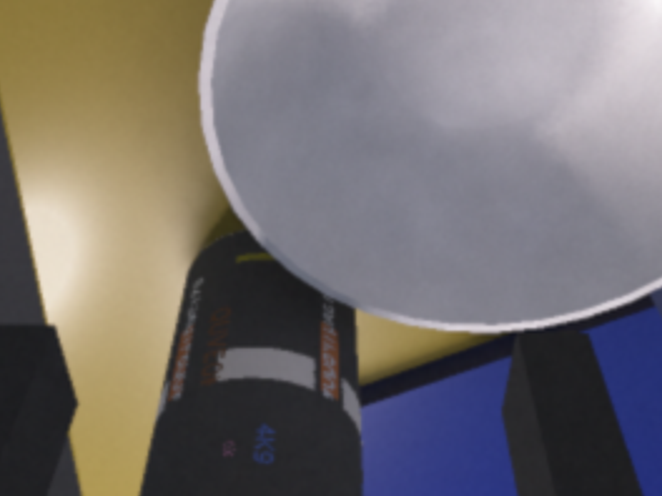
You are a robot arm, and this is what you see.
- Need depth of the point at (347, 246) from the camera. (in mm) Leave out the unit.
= 249
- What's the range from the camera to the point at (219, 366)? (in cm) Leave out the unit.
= 23.5
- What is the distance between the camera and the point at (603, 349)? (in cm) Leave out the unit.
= 32.8
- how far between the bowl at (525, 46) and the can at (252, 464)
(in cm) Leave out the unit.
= 14.7
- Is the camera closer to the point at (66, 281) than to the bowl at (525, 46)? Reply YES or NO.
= NO.
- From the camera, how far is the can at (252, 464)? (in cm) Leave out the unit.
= 20.9
